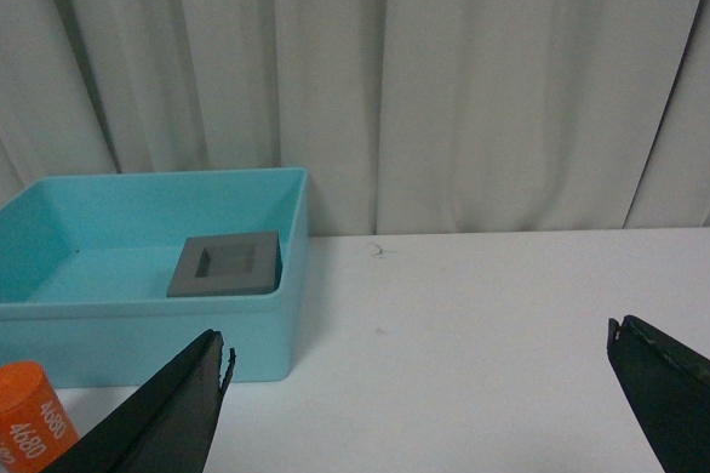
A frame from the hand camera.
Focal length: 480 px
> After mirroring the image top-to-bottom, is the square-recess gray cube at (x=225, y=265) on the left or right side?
left
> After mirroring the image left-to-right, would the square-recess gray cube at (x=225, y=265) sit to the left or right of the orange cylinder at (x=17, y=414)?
left
